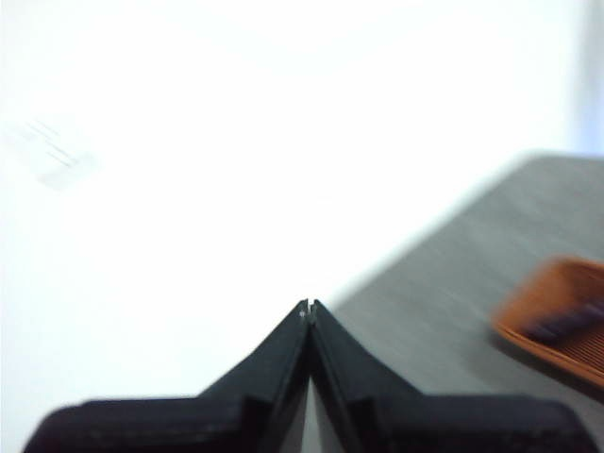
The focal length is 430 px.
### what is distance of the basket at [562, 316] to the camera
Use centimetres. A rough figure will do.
Roughly 62 centimetres from the viewpoint.

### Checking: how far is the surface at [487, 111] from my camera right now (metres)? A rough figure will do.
1.04 metres or so.

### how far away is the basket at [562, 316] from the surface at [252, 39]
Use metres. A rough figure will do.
About 0.64 metres apart.

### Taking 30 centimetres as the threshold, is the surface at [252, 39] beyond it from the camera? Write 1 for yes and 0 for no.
1

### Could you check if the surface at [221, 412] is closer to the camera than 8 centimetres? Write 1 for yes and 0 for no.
1

